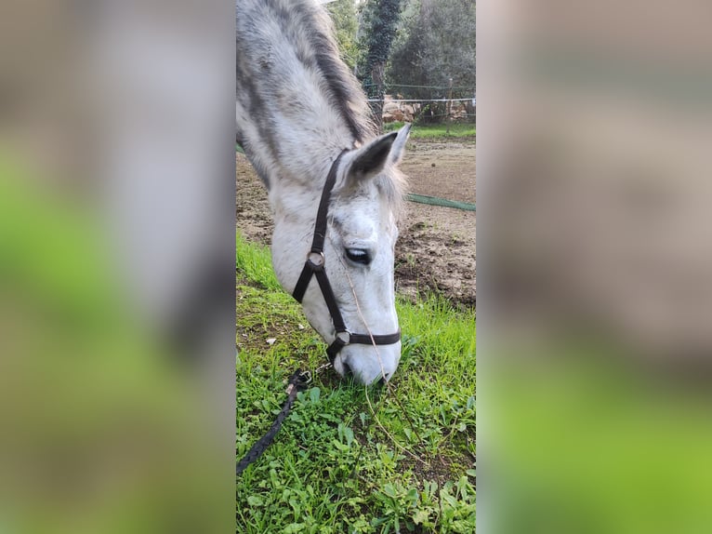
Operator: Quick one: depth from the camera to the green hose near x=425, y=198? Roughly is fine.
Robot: 3.8 meters
